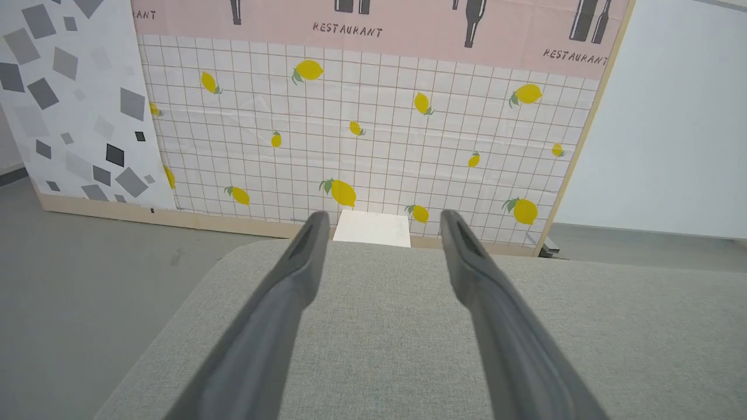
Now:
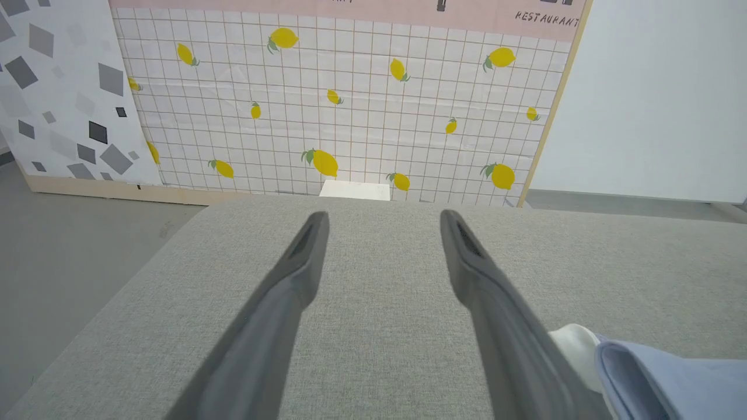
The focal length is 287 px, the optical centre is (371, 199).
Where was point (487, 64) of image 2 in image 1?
[513, 100]
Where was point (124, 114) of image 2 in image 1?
[142, 138]
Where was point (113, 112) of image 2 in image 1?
[132, 136]
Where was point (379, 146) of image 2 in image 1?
[399, 178]
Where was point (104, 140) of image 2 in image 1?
[120, 163]
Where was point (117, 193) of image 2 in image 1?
[129, 216]
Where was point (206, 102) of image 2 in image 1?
[226, 129]
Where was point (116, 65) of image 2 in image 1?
[138, 90]
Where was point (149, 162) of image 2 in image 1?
[165, 186]
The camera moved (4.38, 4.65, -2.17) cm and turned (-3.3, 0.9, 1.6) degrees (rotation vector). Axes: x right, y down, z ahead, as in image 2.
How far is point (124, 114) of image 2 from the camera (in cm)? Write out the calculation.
In image 1: (142, 138)
Lens distortion: too large to triangulate
Depth ≈ 83.2 cm
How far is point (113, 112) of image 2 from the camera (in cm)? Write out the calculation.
In image 1: (132, 136)
Lens distortion: too large to triangulate
Depth ≈ 82.9 cm
